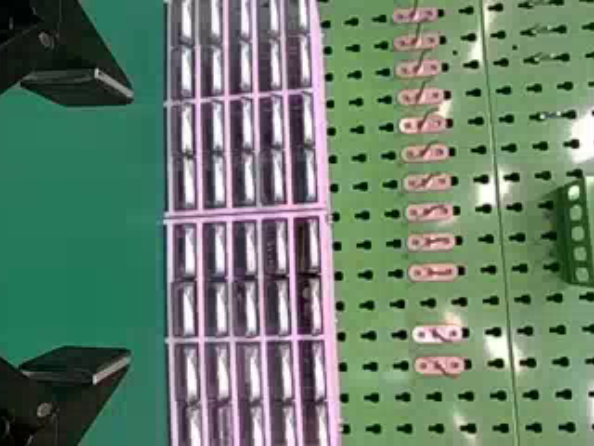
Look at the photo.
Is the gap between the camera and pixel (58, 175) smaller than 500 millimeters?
Yes
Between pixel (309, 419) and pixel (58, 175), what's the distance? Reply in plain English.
As the crow flies, pixel (309, 419) to pixel (58, 175) is 404 millimeters.
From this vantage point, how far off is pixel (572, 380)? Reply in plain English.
The range from the camera to pixel (572, 380) is 603 millimeters.
